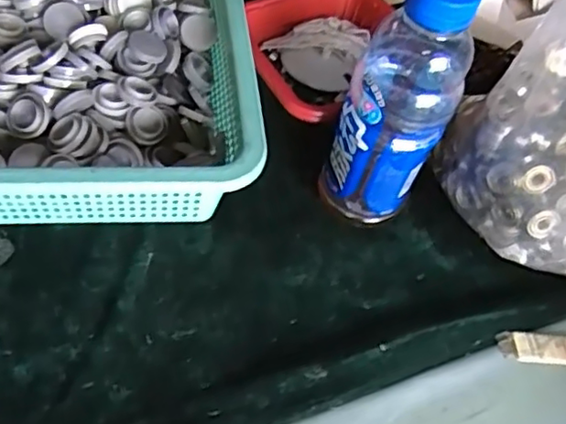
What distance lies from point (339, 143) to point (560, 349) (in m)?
0.215

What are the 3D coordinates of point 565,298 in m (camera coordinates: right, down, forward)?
(0.211, 0.064, 0.504)

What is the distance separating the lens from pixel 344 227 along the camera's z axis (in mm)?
508

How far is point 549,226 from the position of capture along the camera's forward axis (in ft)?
1.420

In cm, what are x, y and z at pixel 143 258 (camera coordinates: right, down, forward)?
(-10.5, 3.5, 45.7)

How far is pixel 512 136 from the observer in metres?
0.443

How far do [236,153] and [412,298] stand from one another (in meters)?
0.175

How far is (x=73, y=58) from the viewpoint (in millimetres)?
460

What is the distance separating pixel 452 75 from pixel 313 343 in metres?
0.201

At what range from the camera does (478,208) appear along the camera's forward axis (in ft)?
1.530

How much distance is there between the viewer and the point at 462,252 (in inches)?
20.25

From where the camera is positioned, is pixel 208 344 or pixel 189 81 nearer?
pixel 208 344

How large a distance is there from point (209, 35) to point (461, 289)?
294mm

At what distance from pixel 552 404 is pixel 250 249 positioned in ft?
0.756

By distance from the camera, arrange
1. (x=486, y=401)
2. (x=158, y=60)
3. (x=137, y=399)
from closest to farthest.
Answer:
(x=137, y=399) → (x=486, y=401) → (x=158, y=60)

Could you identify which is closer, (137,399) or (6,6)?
(137,399)

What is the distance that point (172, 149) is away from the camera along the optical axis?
0.473m

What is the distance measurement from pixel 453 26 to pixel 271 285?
21.9cm

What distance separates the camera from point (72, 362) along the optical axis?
1.330 ft

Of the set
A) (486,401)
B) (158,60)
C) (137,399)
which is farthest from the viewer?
(158,60)

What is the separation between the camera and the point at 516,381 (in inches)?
18.13

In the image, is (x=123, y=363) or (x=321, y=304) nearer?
(x=123, y=363)

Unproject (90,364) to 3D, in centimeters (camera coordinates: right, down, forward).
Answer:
(-12.9, 10.2, 40.6)
